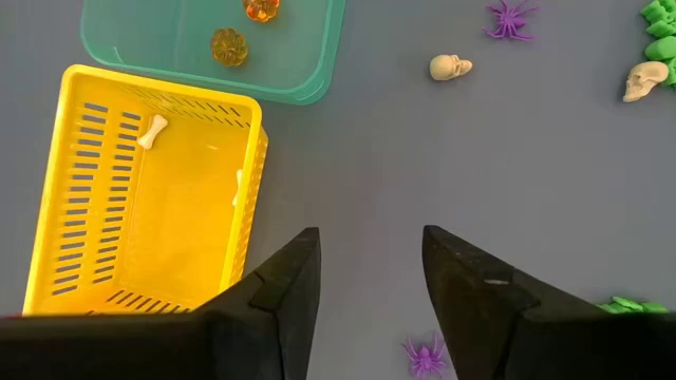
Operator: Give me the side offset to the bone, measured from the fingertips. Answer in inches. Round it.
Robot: 5 inches to the left
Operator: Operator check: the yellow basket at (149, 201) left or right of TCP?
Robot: left
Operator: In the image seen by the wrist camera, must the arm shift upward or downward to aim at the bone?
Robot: up
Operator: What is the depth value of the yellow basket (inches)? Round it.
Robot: around 9 inches
